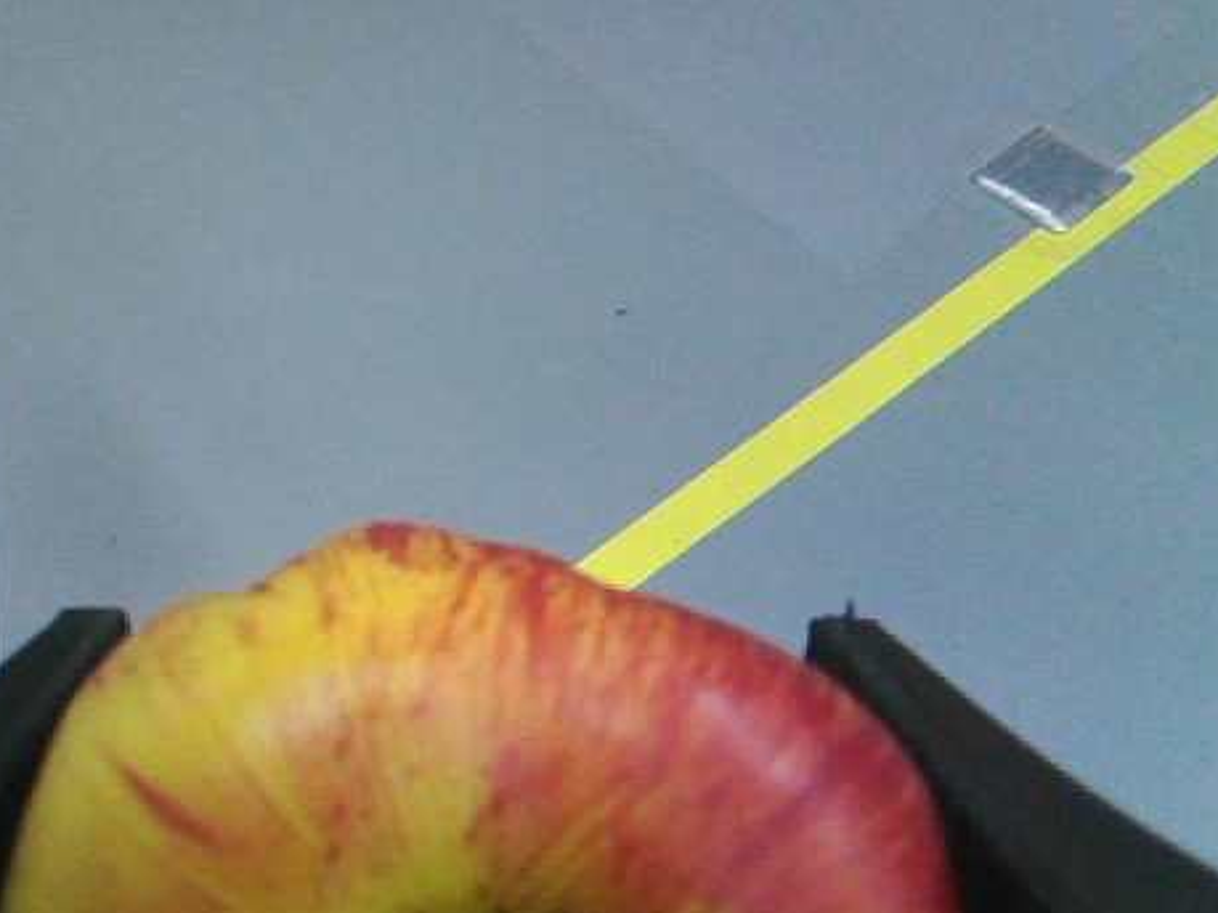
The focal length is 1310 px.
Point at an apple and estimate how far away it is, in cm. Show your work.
Pixel: (433, 794)
Edge pixels: (35, 792), (927, 792)
Apparent span = 927 - 35 = 892 px
True span ≈ 6.2 cm
Depth = focal length * true span / apparent span = 1310 * 6.2 / 892 = 9.1 cm
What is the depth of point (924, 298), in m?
1.358
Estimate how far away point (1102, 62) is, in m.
1.520
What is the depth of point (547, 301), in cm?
143.7
